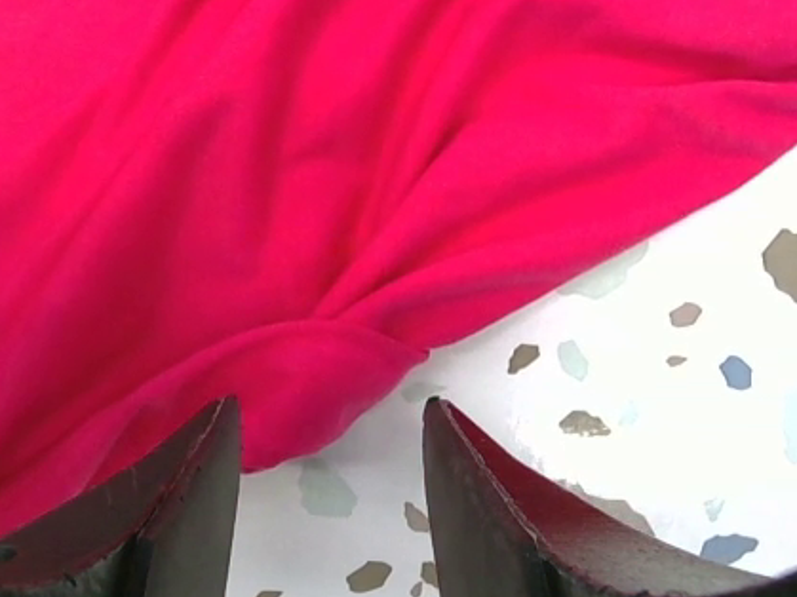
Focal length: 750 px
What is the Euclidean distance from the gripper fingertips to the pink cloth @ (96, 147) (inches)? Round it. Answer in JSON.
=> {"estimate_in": 5}
